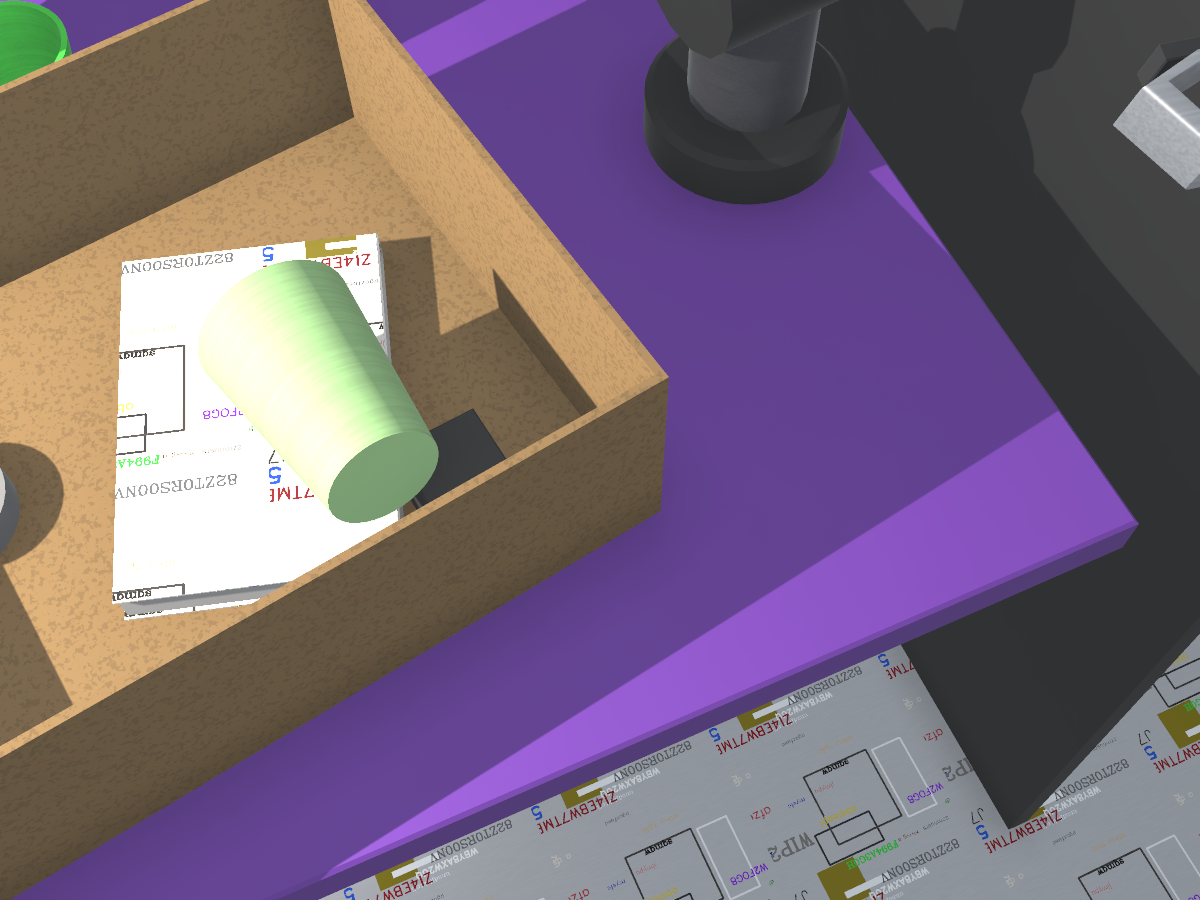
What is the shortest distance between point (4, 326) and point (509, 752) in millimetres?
347

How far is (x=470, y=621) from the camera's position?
2.193 ft

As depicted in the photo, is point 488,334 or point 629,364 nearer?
point 629,364

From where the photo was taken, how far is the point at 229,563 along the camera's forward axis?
662mm

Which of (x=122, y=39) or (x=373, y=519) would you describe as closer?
(x=373, y=519)

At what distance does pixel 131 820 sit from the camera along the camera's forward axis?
62.2 cm

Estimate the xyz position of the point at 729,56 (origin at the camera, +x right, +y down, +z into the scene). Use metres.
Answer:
(0.064, -0.195, 0.725)

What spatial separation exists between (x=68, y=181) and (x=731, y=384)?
13.68 inches

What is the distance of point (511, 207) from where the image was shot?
2.130 feet

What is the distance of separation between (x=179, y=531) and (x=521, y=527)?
0.166 meters

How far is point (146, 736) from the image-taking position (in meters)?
0.571

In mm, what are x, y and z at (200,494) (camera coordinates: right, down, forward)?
(-185, 21, 679)

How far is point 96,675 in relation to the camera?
2.156 feet

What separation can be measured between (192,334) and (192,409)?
44 mm

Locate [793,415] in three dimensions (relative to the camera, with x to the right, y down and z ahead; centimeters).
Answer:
(9.6, -1.7, 72.4)

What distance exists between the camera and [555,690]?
655 mm

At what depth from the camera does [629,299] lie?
75.9cm

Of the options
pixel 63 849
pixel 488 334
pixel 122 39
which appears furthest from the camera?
pixel 488 334

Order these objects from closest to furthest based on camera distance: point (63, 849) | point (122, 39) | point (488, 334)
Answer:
point (63, 849)
point (122, 39)
point (488, 334)

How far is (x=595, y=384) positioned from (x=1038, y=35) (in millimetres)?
353

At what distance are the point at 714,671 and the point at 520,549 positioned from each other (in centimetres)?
10.5

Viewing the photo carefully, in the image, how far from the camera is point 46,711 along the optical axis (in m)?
0.649
